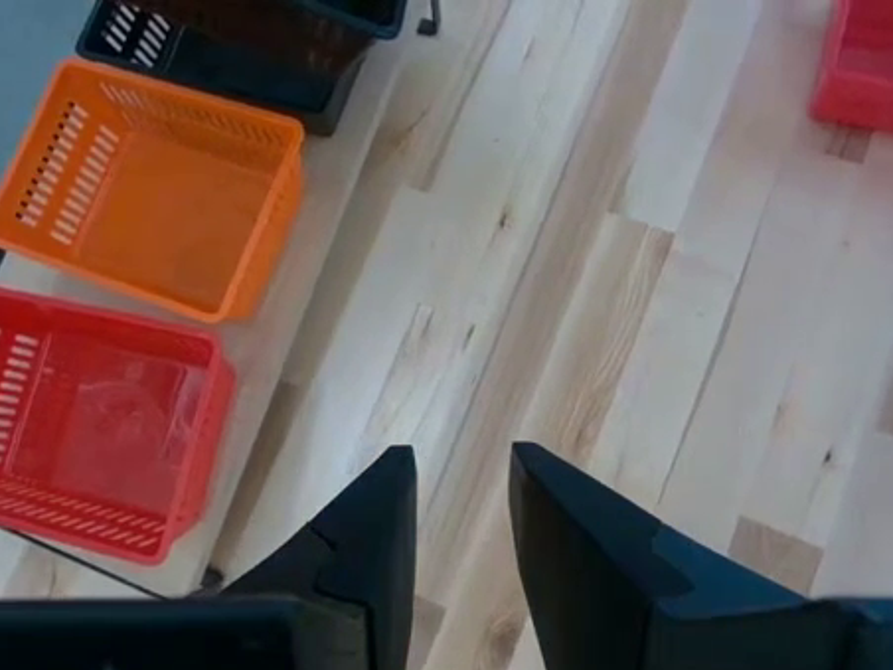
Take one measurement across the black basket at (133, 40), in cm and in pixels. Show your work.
Physical span ≈ 15.7 cm
Edge pixels: (81, 36), (349, 98)
Span in pixels = √((349 - 81)² + (98 - 36)²) = 275 px
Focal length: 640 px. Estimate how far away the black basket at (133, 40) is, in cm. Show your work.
Distance = focal length · physical span / span in pixels = 640 · 15.7 / 275 = 36.5 cm
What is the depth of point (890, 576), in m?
0.34
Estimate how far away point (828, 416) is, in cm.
36.2
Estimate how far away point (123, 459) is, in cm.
37.9
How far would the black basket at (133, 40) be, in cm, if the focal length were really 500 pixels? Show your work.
Distance = focal length · physical span / span in pixels = 500 · 15.7 / 275 = 28.5 cm
